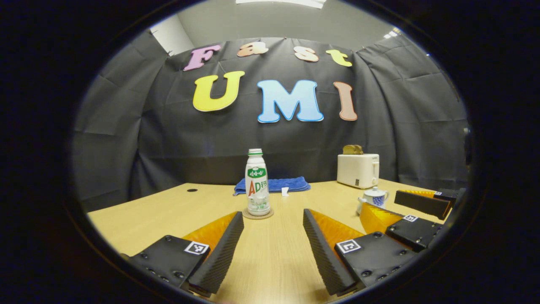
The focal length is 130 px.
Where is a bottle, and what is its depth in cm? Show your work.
Location: (255, 167)
Opposite edges: (245, 183), (267, 181)
Size in pixels = √((267 − 245)² + (183 − 181)²) = 22 px
True size ≈ 6.1 cm
Distance = focal length × true size ÷ size in pixels = 130 × 6.1 ÷ 22 = 36.0 cm
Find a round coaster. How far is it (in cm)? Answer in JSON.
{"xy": [246, 213], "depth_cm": 38.3}
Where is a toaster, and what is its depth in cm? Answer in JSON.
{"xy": [357, 166], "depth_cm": 50.5}
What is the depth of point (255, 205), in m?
0.36
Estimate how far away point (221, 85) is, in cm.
72.2
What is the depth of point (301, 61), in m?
0.72
